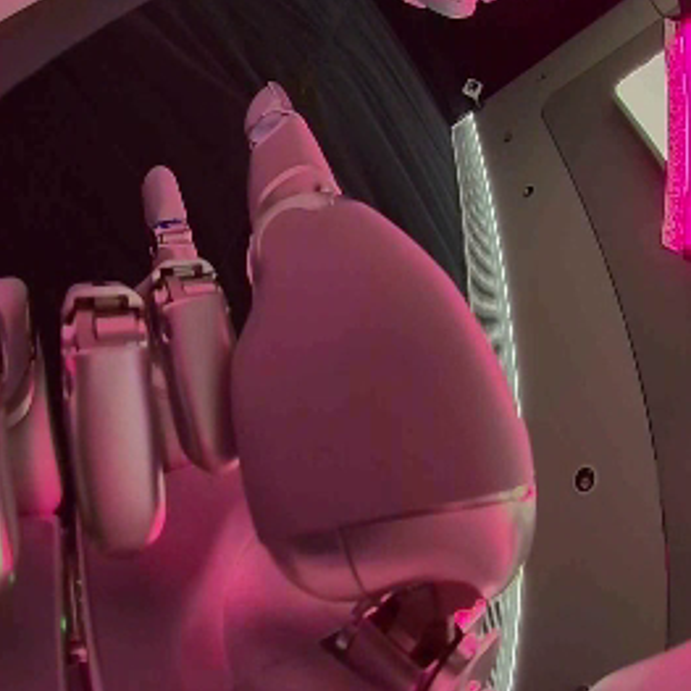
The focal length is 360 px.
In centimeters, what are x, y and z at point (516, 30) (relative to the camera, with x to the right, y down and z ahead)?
(134.6, -167.7, 201.4)

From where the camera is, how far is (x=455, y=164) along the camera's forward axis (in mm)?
2290

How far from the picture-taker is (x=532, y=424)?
4.462ft

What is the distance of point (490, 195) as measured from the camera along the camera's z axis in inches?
78.84

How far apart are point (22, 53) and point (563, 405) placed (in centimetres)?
165.9

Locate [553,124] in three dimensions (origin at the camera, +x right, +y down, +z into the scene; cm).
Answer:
(133.6, -97.8, 185.2)

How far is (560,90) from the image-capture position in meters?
1.902

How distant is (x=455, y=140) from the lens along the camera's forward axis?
7.724 ft

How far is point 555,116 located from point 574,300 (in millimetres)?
1068

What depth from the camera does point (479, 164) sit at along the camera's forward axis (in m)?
2.157

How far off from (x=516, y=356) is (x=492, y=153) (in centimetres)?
118.3

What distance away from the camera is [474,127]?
7.541 ft

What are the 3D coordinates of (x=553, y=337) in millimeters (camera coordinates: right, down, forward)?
(900, 10, 1446)

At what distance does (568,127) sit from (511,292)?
950 mm

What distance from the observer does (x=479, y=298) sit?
5.834ft

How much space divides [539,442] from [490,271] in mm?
765

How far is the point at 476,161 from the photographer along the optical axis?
85.58 inches
